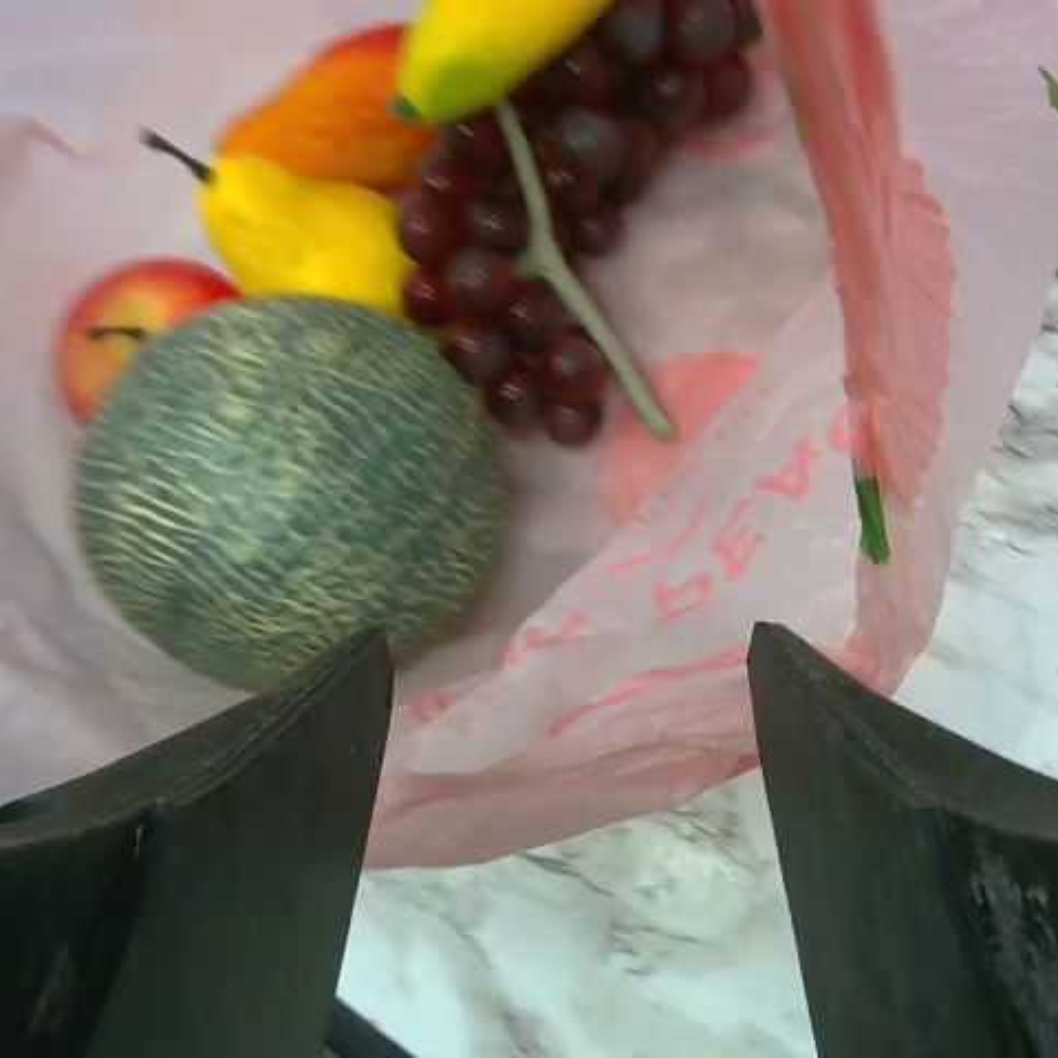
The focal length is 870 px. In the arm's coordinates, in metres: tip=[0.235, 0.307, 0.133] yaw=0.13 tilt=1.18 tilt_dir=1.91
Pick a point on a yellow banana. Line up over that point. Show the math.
Yellow banana: at (472, 49)
Going straight down, the gripper lands at: (766, 692)
Gap right in the image ≈ -0.040 m
Gap up in the image ≈ 0.162 m
Image right, in the arm's axes = (cos(yaw), sin(yaw)) = (cos(0.13), sin(0.13)) = (0.992, 0.130)
Image up, in the arm's axes = (-sin(yaw), cos(yaw)) = (-0.130, 0.992)
Move = gap right × image right + gap up × image up = -0.040 × (0.992, 0.130) + 0.162 × (-0.130, 0.992) = (-0.061, 0.156) m
Target = tip + move = (0.235, 0.307) + (-0.061, 0.156) = (0.174, 0.463) m
Length of the move = √((-0.061)² + 0.156²) = 0.168 m
Lined up already (within 0.02 m)? 0.168 ≥ 0.02, so no
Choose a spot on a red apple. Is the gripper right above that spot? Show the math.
Red apple: at (144, 296)
Going straight down, the gripper lands at: (766, 692)
Gap right in the image ≈ -0.198 m
Gap up in the image ≈ 0.143 m
Image right, in the arm's axes = (cos(yaw), sin(yaw)) = (cos(0.13), sin(0.13)) = (0.992, 0.130)
Image up, in the arm's axes = (-sin(yaw), cos(yaw)) = (-0.130, 0.992)
Move = gap right × image right + gap up × image up = -0.198 × (0.992, 0.130) + 0.143 × (-0.130, 0.992) = (-0.215, 0.116) m
Target = tip + move = (0.235, 0.307) + (-0.215, 0.116) = (0.020, 0.423) m
Length of the move = √((-0.215)² + 0.116²) = 0.244 m
Lined up (within 0.02 m)? 0.244 ≥ 0.02, so no
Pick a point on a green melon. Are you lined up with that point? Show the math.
Green melon: at (292, 483)
Going straight down, the gripper lands at: (766, 692)
Gap right in the image ≈ -0.082 m
Gap up in the image ≈ 0.046 m
Image right, in the arm's axes = (cos(yaw), sin(yaw)) = (cos(0.13), sin(0.13)) = (0.992, 0.130)
Image up, in the arm's axes = (-sin(yaw), cos(yaw)) = (-0.130, 0.992)
Move = gap right × image right + gap up × image up = -0.082 × (0.992, 0.130) + 0.046 × (-0.130, 0.992) = (-0.087, 0.035) m
Target = tip + move = (0.235, 0.307) + (-0.087, 0.035) = (0.148, 0.342) m
Length of the move = √((-0.087)² + 0.035²) = 0.094 m
Lined up (within 0.02 m)? 0.094 ≥ 0.02, so no
